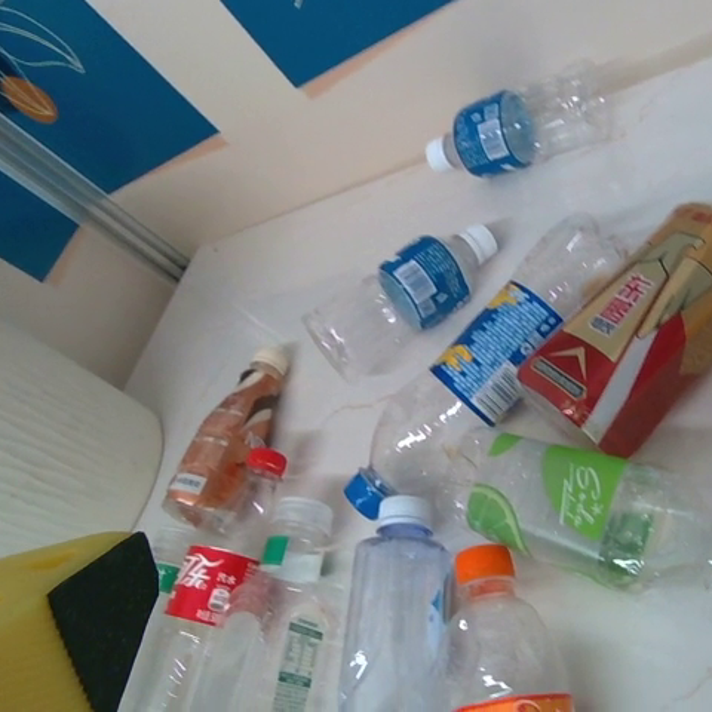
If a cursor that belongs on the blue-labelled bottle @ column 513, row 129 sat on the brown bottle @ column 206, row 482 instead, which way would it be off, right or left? left
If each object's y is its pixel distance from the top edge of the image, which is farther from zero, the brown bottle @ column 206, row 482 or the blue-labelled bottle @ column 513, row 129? the brown bottle
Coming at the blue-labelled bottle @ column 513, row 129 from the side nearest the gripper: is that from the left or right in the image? left
